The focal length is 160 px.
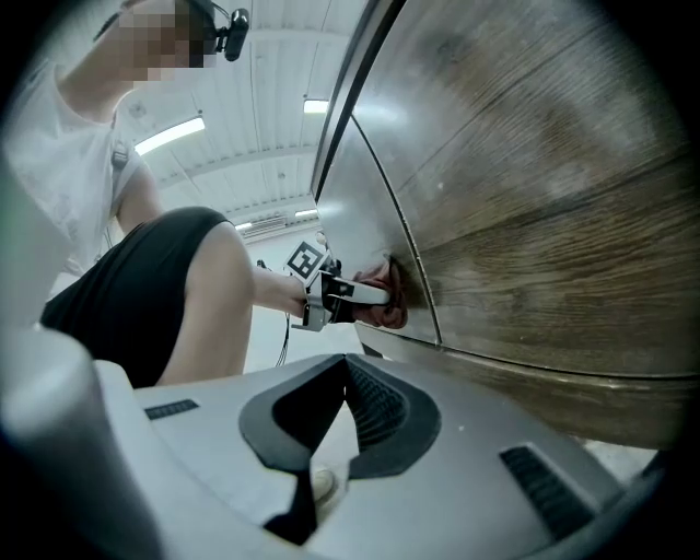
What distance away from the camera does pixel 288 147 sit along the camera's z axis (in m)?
2.35

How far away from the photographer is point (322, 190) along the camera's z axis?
50.9cm

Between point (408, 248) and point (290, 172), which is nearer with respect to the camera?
point (408, 248)

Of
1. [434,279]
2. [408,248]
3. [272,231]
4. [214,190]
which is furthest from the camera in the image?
[272,231]

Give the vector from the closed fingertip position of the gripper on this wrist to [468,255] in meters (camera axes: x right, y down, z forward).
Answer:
(0.138, -0.076, 0.053)

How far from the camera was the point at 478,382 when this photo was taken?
0.563 feet

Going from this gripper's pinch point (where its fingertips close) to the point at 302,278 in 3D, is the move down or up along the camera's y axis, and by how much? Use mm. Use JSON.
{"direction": "up", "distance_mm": 50}

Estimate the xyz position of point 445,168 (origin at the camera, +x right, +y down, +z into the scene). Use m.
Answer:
(0.105, -0.118, 0.148)

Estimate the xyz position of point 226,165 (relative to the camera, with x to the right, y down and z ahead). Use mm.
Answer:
(-2007, -1814, 2032)

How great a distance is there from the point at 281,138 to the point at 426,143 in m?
3.11

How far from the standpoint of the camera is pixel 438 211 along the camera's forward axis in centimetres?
17.8

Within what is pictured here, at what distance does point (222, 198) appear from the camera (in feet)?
9.14

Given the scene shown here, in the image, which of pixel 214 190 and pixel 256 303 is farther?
pixel 214 190

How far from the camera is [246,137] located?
1.80 m

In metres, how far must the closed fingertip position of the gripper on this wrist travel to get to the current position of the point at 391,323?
0.18

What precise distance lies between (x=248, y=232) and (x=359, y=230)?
4.84 meters

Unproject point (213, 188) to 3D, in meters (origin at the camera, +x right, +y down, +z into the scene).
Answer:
(-2.599, -1.683, 2.414)

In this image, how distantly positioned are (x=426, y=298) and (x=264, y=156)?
128.47 inches

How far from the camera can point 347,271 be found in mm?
519

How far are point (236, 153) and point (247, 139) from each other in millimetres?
334

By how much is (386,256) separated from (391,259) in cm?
1.3

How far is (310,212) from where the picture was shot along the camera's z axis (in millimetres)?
4446

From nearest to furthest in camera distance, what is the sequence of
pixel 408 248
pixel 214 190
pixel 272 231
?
pixel 408 248 < pixel 214 190 < pixel 272 231

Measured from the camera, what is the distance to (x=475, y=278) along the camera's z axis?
0.519ft

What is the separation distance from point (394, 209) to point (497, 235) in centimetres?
15.6

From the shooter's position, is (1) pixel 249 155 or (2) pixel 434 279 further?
(1) pixel 249 155

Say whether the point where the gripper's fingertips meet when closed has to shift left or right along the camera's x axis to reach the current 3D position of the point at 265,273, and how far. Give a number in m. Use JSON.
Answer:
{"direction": "left", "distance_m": 0.146}
